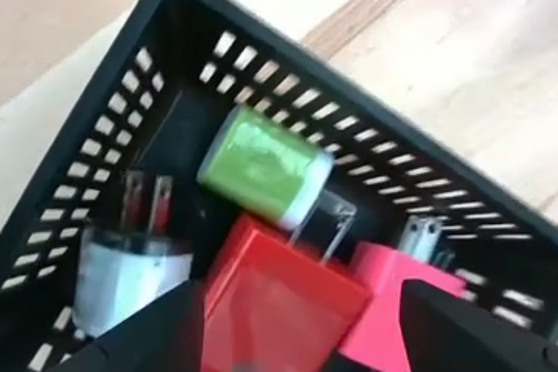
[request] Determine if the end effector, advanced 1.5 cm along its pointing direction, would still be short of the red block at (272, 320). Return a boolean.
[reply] true
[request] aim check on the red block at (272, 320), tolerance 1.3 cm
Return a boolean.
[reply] false
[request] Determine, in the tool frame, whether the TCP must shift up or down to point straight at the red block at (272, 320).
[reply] down
